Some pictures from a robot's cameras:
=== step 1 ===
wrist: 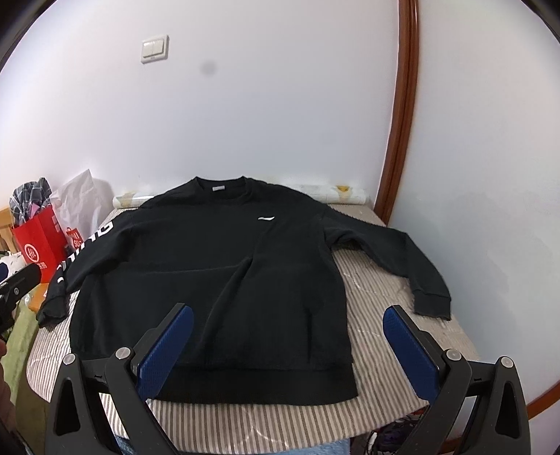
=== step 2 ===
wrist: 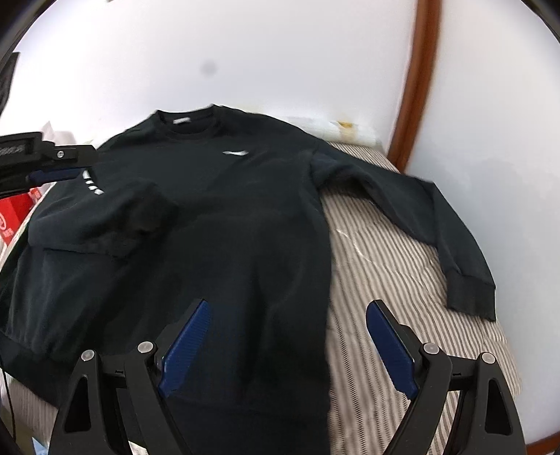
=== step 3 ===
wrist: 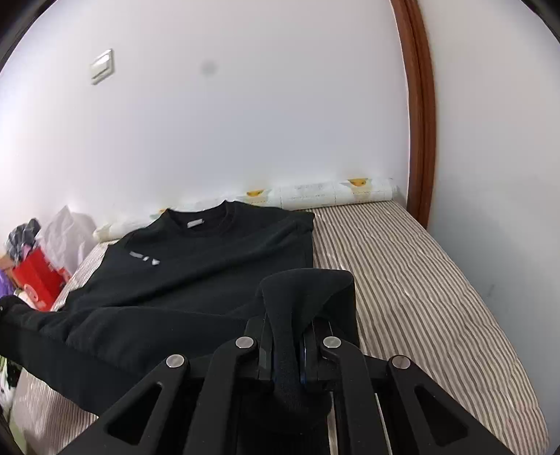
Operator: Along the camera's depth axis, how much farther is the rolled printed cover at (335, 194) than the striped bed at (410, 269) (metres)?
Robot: Around 0.191 m.
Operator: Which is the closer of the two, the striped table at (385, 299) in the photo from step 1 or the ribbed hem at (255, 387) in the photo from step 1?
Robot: The ribbed hem.
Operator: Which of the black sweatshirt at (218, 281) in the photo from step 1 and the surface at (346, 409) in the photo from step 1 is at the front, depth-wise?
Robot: The surface at (346, 409) in the photo from step 1.
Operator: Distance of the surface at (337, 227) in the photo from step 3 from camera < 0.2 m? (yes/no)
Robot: No.
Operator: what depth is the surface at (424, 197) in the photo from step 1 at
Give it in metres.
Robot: Around 0.570 m.
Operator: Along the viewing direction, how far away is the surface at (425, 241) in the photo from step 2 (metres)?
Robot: Around 0.257 m.
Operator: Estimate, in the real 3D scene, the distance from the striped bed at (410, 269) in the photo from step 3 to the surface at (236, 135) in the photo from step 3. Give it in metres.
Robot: Around 0.452 m.
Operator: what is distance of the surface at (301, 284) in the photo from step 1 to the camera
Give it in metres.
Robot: Around 0.386 m.
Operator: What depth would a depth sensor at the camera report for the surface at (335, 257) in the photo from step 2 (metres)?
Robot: Around 0.231 m.
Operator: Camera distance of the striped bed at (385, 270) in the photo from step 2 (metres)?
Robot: Around 0.221 m.
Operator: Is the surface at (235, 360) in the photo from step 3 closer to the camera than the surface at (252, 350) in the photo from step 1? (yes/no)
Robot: Yes.
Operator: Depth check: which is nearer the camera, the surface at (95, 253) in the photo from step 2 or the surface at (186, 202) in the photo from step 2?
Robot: The surface at (95, 253) in the photo from step 2.
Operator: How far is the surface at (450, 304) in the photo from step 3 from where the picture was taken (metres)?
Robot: Around 0.233 m.
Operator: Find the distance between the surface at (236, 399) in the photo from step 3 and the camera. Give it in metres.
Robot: Around 0.052 m.
